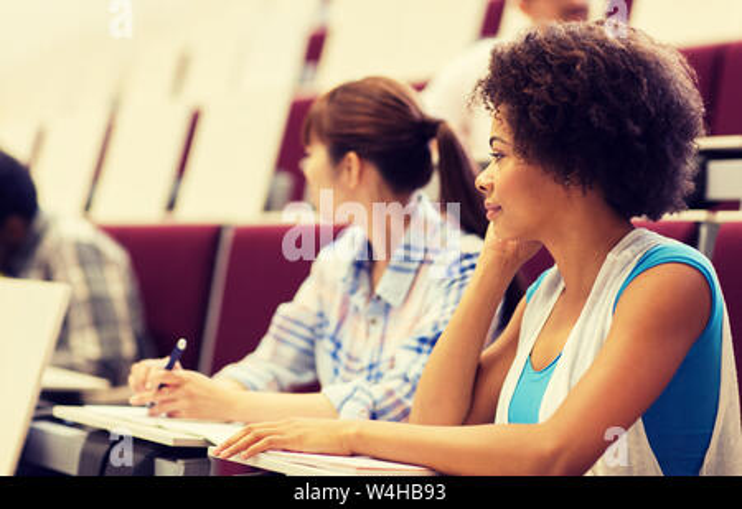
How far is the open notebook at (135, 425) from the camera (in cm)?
476.5
